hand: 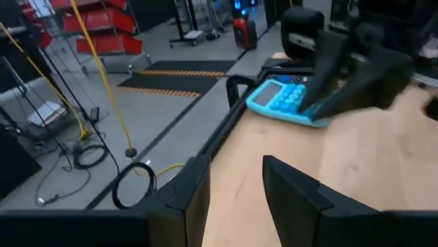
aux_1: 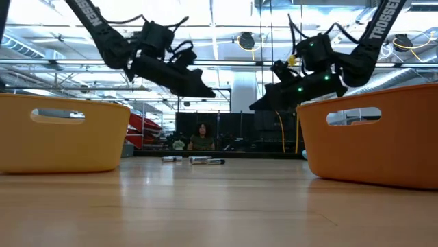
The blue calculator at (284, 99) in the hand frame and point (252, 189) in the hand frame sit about 0.20 metres from each other.
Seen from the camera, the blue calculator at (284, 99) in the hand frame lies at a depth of 0.42 metres.
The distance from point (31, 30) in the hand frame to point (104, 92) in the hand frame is 1.22 metres.
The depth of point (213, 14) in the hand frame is 4.42 metres.
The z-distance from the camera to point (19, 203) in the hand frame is 1.58 metres.
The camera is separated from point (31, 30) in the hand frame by 1.83 metres.
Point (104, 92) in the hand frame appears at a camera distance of 3.01 metres.
